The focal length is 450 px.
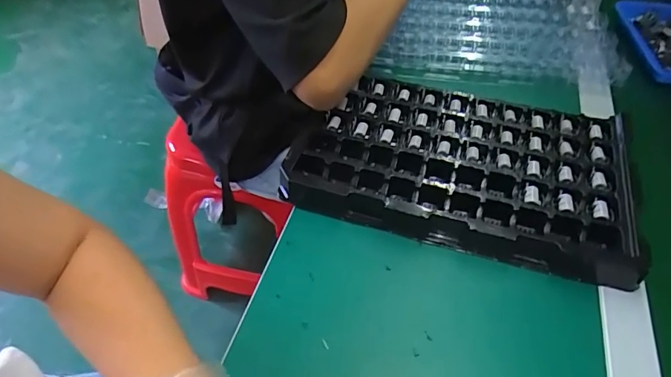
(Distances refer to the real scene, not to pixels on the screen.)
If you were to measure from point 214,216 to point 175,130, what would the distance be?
0.478 meters

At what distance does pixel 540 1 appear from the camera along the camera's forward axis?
678 mm

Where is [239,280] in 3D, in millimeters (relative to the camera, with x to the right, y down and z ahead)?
(-220, 212, 1045)

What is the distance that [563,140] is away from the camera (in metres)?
0.498

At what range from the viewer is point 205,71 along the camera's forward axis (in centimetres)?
62.6

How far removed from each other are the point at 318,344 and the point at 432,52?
0.415 m

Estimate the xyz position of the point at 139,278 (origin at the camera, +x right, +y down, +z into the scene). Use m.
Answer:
(-0.136, 0.062, 0.317)

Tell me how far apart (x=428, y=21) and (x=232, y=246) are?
85.1 cm

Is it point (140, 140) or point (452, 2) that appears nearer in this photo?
point (452, 2)

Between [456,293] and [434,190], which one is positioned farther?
[434,190]

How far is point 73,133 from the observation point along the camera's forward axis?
4.943 ft

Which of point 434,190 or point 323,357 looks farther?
point 434,190

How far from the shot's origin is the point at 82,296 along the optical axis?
0.992 feet

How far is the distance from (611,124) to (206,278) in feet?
2.849

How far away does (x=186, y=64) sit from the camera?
63.9 cm

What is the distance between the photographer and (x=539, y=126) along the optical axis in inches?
20.40

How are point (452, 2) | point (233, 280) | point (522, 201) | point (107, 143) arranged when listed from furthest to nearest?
point (107, 143) → point (233, 280) → point (452, 2) → point (522, 201)

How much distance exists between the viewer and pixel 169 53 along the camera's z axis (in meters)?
0.736

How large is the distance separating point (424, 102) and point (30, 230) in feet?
1.369

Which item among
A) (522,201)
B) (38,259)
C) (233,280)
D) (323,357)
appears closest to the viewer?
(38,259)

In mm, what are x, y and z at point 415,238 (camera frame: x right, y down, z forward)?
(77, 49, 440)

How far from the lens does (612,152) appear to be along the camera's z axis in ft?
1.597

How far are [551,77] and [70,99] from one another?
1634 mm
